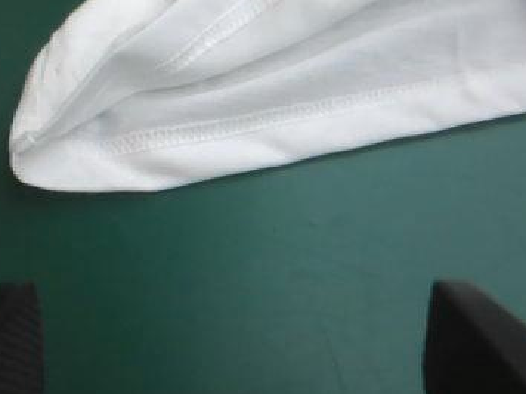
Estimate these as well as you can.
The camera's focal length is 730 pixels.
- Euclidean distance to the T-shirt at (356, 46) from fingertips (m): 0.147
